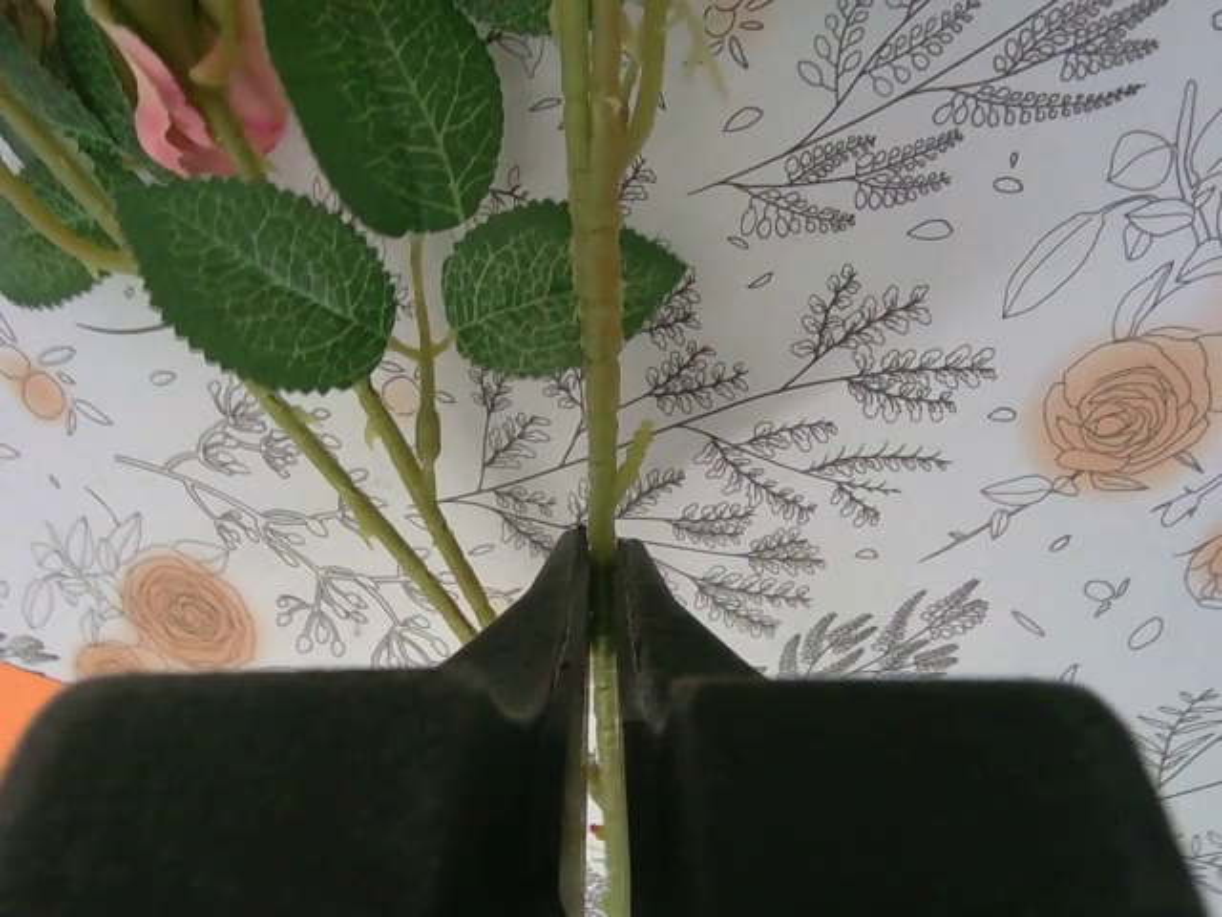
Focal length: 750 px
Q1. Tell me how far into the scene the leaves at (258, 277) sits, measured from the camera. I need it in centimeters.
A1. 10.8 cm

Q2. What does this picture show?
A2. A black gripper is closed around a green stem, with leaves, other stems and a pink flower lying on a floral-patterned surface.

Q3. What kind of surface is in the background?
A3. A white surface with a botanical print

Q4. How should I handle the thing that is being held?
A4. Hold it gently but firmly so it doesn't get bent or crushed.

